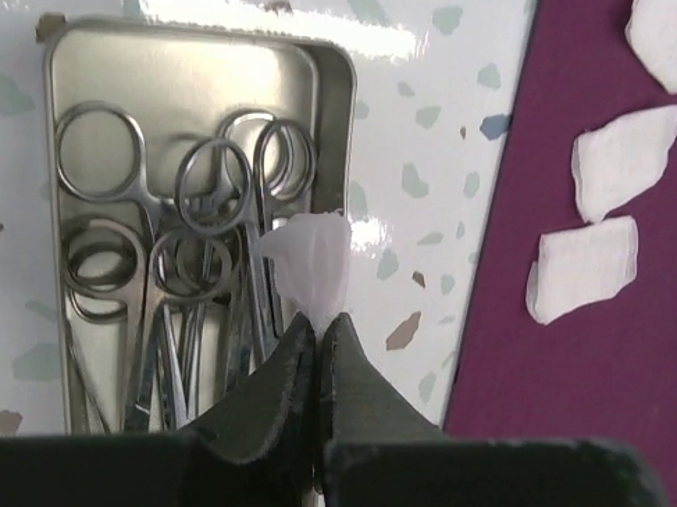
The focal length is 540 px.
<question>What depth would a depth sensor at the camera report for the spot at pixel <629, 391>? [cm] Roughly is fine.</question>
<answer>36</answer>
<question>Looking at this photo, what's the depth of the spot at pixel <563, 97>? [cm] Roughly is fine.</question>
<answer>24</answer>
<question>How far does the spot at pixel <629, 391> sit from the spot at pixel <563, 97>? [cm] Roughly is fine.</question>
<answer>22</answer>
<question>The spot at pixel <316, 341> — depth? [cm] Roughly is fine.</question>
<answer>12</answer>
